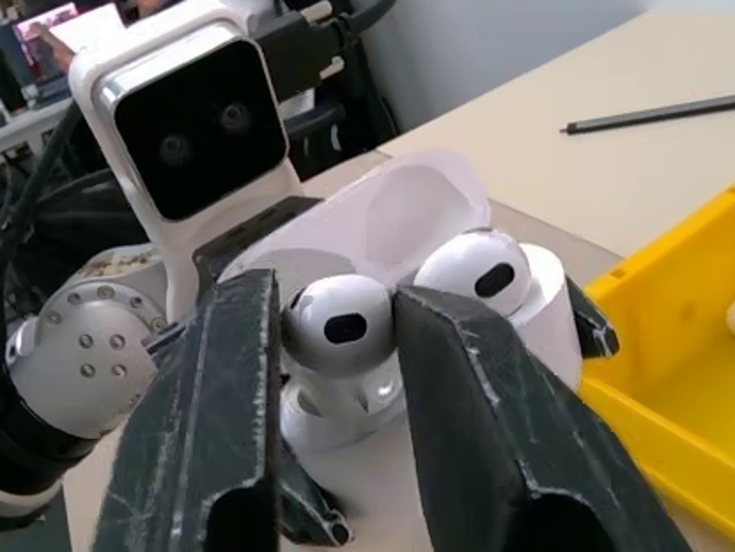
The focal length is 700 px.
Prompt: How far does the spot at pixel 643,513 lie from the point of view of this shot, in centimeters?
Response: Estimated at 6.4 centimeters.

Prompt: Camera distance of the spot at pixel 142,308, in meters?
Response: Around 0.241 meters.

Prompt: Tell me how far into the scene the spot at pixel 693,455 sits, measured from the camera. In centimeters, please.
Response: That's 27.7 centimeters.

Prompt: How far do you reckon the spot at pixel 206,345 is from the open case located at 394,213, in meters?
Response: Best guess: 0.092 meters.

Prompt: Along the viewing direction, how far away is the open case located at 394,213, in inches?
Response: 6.2 inches.

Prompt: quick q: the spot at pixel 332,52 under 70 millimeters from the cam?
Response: no

